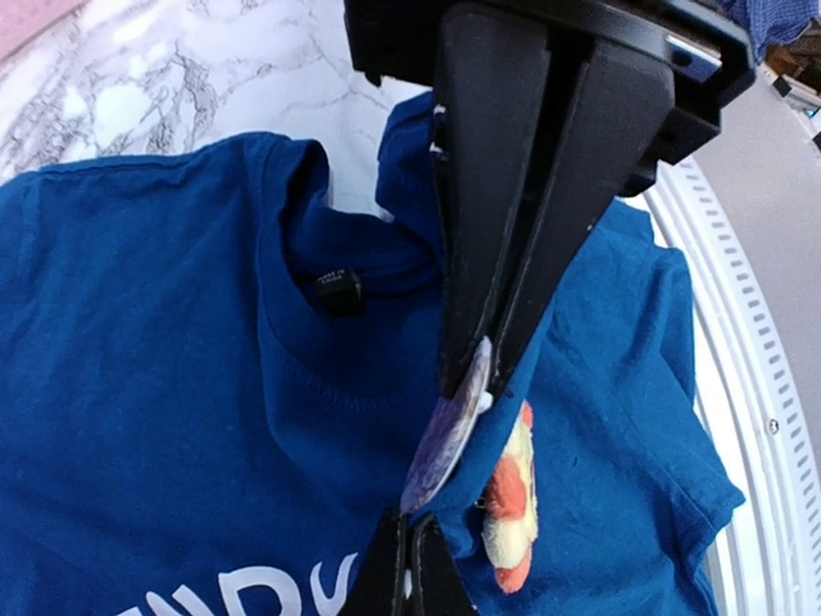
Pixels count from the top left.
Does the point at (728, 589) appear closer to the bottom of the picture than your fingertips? yes
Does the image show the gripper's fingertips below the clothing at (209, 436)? yes
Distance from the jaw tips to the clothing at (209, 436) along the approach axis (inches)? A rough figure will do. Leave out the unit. 2
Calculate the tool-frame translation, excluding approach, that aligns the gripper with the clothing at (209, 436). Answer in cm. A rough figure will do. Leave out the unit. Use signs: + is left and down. (+8, +2)
